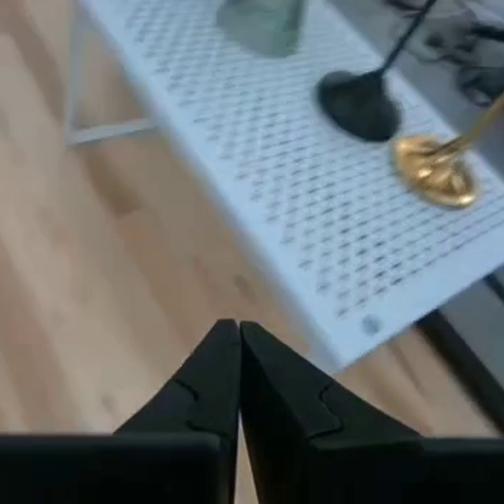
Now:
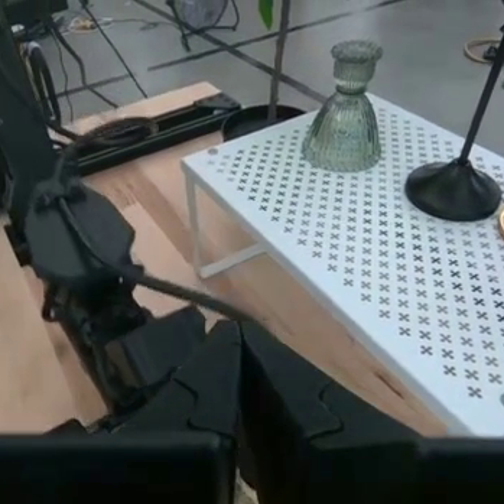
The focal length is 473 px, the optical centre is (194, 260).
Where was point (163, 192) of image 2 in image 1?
[40, 26]
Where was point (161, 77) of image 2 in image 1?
out of view
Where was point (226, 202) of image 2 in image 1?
[118, 52]
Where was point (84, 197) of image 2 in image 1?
moved
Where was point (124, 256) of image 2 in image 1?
moved
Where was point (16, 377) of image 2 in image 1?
out of view
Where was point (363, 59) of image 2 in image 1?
out of view
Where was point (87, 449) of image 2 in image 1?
on the gripper
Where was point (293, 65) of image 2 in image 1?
out of view
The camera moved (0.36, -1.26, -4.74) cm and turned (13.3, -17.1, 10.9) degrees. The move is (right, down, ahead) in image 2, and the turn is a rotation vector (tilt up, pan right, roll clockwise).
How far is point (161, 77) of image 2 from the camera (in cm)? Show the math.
In image 1: out of view, so can't triangulate
Depth ≈ 313.8 cm
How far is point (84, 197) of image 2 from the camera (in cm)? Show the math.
In image 1: it moved, so can't triangulate
Depth ≈ 29.0 cm
